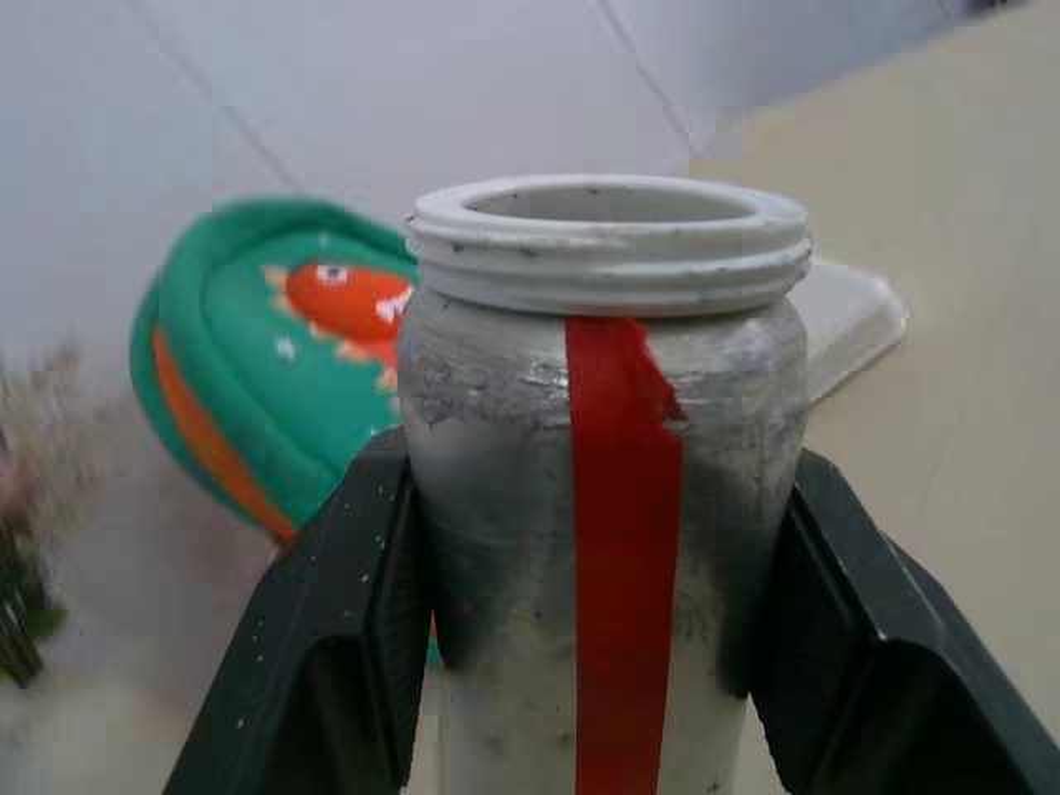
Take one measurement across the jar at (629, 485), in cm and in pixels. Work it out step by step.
Actual span ≈ 4.0 cm
Endpoints: (418, 485), (792, 485)
Apparent span = 792 - 418 = 374 px
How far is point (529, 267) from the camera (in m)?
0.057
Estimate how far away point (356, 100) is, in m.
0.539
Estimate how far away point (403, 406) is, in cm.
7.1
